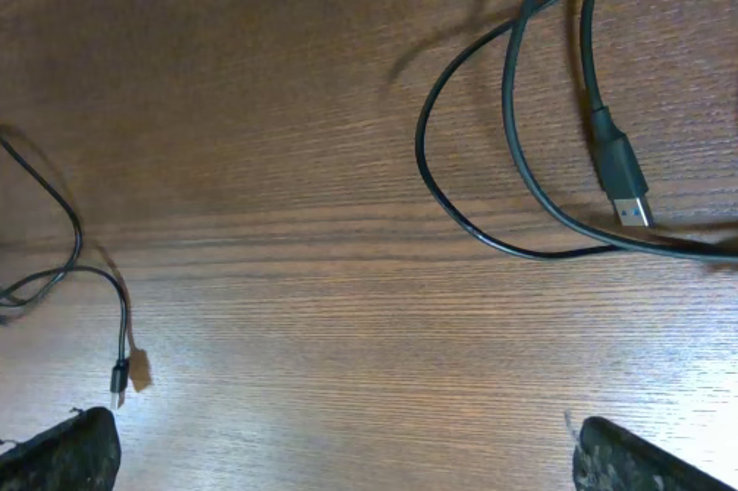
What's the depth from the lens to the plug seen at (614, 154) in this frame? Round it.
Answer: Looks like 18cm.
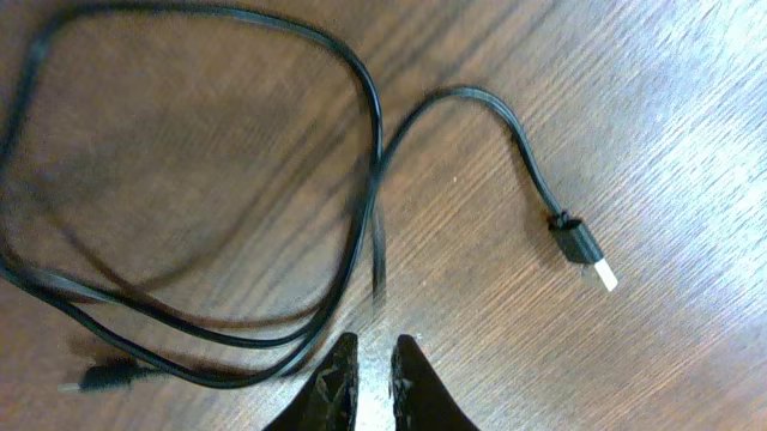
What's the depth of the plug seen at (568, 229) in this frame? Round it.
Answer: Looks like 14cm.
